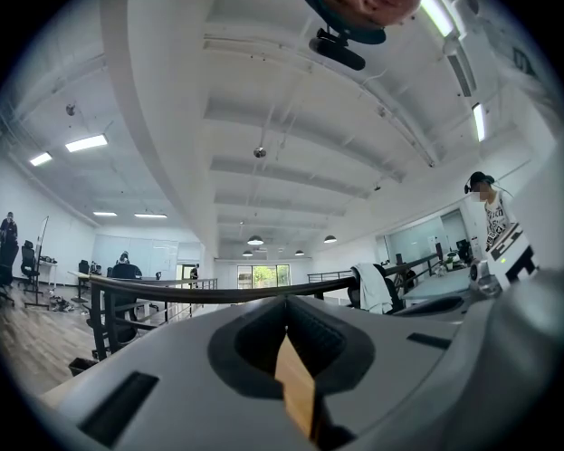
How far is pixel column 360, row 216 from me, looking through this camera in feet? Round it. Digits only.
16
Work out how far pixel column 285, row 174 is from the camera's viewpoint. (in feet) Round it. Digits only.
12
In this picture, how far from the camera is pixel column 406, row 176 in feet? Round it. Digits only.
11
